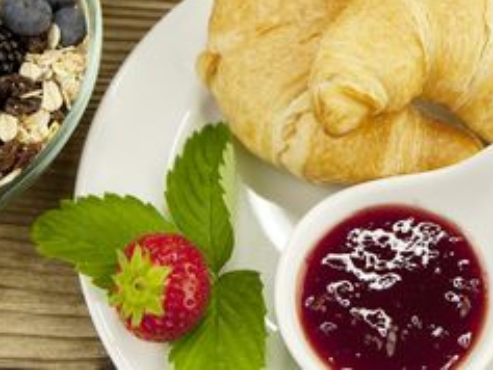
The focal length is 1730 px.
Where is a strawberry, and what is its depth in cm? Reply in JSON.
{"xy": [161, 287], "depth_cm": 57.0}
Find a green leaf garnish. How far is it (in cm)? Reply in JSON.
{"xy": [204, 194], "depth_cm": 61.4}
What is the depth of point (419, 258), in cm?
58.9
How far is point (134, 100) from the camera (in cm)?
63.9
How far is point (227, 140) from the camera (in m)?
0.629
